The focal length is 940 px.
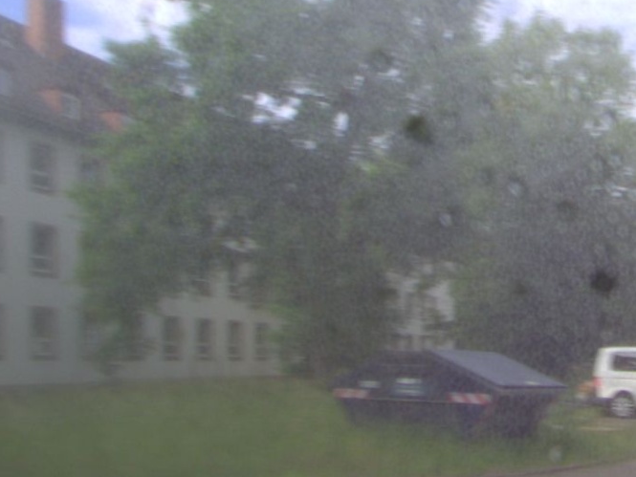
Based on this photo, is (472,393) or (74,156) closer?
(472,393)

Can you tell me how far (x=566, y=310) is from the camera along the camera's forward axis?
141ft

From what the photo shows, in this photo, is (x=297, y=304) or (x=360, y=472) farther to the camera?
(x=297, y=304)

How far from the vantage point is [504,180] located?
50.4 m

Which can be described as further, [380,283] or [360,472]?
[380,283]

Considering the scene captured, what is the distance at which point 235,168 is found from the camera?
107 ft

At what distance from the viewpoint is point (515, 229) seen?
146ft

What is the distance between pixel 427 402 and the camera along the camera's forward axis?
13.8 m

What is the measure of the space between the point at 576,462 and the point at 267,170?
20.6 meters

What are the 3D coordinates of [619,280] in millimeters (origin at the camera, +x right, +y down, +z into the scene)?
(15062, 1845, 45708)

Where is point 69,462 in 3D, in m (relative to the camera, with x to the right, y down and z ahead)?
(-2.81, 2.51, 11.52)

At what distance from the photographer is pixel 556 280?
4596cm

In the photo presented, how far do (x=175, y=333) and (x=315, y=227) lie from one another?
24.4 m

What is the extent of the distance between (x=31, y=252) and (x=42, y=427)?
33.4m

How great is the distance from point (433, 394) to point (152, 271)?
706 inches

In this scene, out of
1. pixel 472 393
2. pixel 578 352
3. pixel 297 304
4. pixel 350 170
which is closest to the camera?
pixel 472 393

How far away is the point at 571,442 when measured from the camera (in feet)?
44.8

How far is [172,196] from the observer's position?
31.7 m

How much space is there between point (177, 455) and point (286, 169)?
25886 millimetres

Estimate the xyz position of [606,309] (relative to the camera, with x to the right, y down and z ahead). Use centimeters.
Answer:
(1218, 275, 3861)

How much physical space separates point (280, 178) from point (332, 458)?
25953 millimetres

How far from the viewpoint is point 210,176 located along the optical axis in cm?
3284

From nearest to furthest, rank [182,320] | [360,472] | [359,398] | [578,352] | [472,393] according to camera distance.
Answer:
[360,472]
[472,393]
[359,398]
[578,352]
[182,320]
